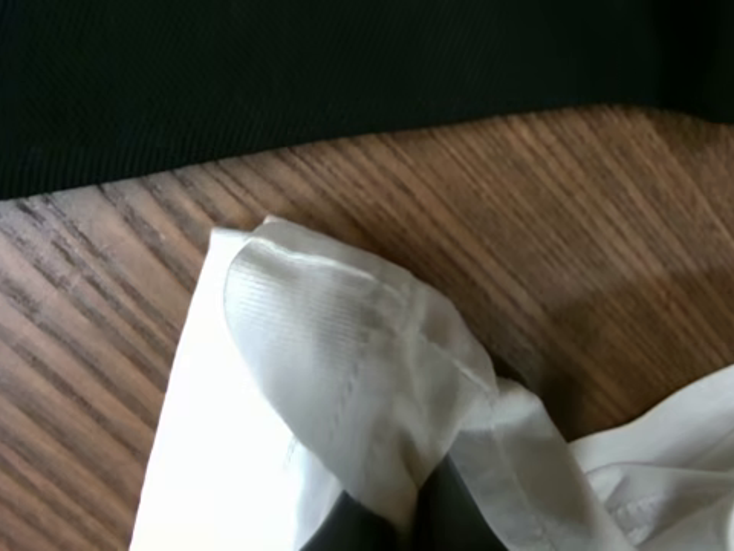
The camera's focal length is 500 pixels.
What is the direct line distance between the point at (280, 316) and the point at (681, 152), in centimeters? 7.8
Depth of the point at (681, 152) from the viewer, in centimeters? 8.6
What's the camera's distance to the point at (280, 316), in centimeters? 8.5
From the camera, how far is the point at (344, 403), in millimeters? 87
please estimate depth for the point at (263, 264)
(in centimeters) 8.5
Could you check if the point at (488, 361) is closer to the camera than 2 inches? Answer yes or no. No.
